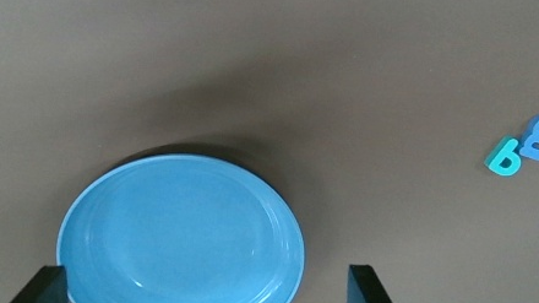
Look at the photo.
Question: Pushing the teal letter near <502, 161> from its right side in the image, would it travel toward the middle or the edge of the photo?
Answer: The middle

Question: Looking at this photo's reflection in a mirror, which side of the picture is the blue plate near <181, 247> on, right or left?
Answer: Right

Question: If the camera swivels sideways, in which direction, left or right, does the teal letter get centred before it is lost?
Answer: Right

